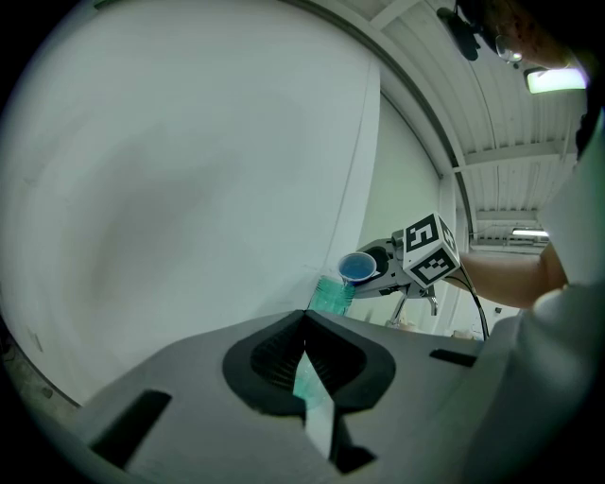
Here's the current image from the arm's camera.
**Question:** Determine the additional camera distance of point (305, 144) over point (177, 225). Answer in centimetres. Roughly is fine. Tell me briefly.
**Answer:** Taking point (177, 225) as the reference, point (305, 144) is farther away by 11 cm.

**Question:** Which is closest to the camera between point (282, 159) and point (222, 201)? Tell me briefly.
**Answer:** In the comparison between point (282, 159) and point (222, 201), the closer to the camera is point (222, 201).

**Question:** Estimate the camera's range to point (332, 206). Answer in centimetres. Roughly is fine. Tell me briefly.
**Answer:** Point (332, 206) lies at roughly 35 cm from the camera.

